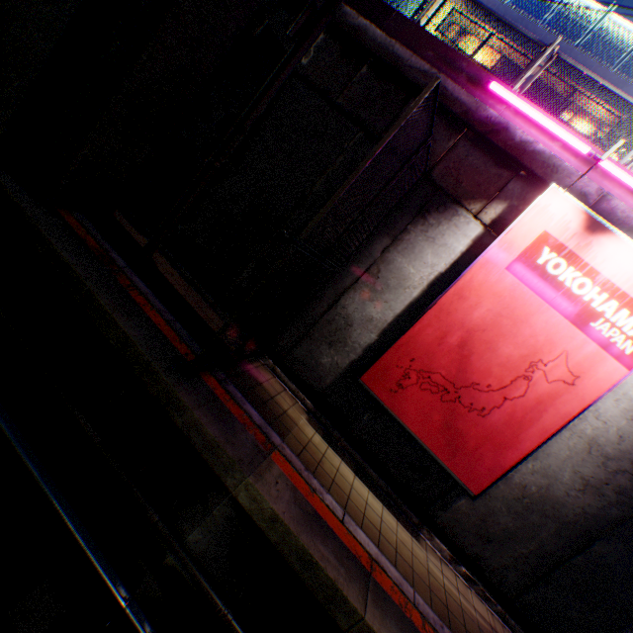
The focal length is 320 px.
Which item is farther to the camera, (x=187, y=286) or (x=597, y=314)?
(x=187, y=286)

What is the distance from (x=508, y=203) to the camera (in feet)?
18.3

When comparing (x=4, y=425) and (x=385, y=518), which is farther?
(x=385, y=518)

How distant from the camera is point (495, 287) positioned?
16.6 feet

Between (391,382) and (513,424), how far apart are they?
1.98 meters

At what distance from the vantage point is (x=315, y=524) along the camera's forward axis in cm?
412

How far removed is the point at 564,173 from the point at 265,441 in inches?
253

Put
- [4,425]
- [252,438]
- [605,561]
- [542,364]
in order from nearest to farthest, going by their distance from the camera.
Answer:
[4,425], [252,438], [542,364], [605,561]

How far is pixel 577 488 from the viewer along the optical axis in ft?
17.6

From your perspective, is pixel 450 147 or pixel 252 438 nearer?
pixel 252 438

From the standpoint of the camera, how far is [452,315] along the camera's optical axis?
5242 millimetres

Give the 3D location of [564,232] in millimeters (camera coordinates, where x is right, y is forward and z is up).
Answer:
(3767, 4812, 1271)

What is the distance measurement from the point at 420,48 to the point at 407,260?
14.0 ft

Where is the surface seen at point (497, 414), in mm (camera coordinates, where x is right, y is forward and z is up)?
(2896, 5078, -1579)

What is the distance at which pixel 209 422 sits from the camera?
13.7ft

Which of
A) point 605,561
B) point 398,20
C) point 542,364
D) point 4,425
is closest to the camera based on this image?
point 4,425

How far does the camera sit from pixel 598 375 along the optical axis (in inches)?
185

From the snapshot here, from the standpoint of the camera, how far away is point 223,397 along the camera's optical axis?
4824 millimetres

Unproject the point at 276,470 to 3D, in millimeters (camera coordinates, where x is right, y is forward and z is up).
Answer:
(-558, 4406, -2141)

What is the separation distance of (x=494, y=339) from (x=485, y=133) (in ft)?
11.8

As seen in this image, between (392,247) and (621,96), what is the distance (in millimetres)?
4965

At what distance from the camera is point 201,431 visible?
4.12 m

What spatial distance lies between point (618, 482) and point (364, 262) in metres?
5.65
